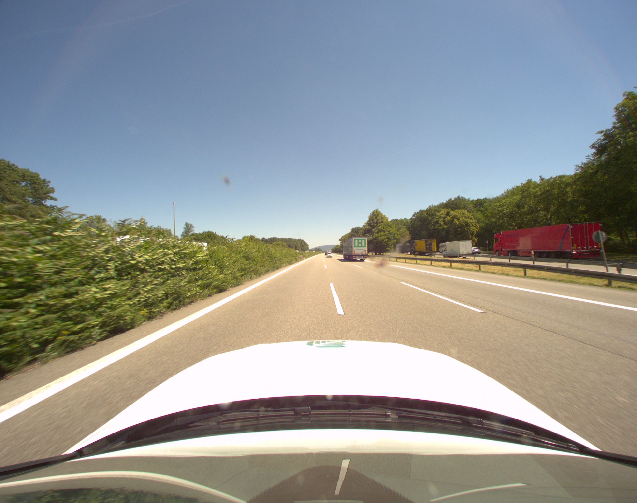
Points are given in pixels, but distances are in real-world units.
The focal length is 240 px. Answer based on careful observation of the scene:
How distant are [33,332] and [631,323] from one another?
10.3 meters

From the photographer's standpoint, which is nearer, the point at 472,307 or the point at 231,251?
the point at 472,307

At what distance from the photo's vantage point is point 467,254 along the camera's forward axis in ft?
118

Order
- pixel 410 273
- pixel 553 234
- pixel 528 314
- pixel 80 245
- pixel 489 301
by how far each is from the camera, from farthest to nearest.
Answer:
pixel 553 234 > pixel 410 273 > pixel 489 301 > pixel 528 314 > pixel 80 245

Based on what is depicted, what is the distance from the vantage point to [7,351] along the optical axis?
10.3 feet

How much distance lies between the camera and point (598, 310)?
588 centimetres

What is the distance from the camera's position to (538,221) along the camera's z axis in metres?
42.0

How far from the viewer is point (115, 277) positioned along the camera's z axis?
18.0ft

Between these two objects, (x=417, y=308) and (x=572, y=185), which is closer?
(x=417, y=308)

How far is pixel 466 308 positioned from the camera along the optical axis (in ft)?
20.6

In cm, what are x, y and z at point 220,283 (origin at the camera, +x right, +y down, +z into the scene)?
(-402, 130, 934)

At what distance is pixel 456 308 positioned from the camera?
20.9 ft

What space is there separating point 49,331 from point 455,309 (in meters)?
7.92

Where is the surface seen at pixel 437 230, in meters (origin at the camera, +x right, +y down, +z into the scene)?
(38.34, -6.33, 79.70)

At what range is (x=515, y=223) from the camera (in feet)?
164

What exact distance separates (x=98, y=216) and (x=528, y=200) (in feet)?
194

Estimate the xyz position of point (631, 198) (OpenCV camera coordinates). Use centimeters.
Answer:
(3949, -658, 3053)

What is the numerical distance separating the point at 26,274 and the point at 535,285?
49.7ft

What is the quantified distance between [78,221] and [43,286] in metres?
2.27

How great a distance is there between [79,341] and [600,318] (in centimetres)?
1022

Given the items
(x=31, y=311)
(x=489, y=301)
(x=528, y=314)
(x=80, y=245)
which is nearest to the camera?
(x=31, y=311)

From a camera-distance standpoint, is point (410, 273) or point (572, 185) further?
point (572, 185)

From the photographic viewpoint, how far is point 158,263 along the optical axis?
6.12 m
